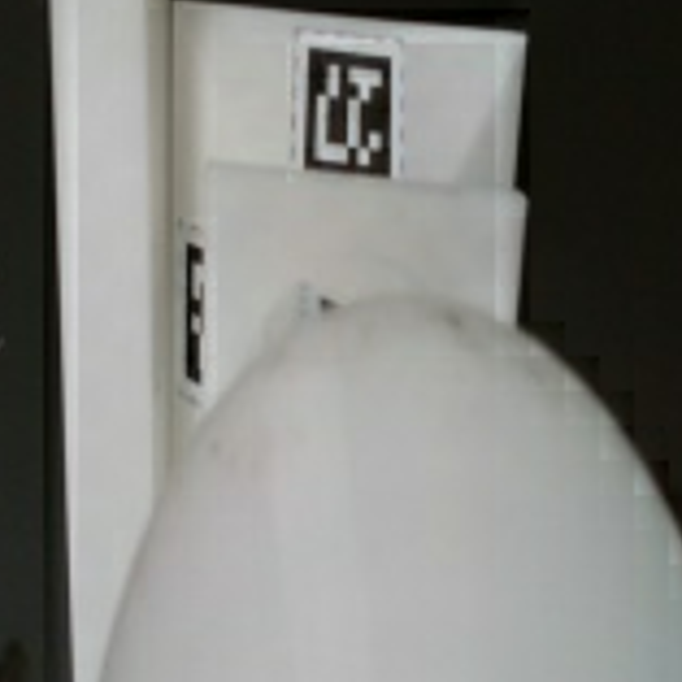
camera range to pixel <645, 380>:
7.7 inches
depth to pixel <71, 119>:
5.7 inches
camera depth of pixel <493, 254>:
4.8 inches
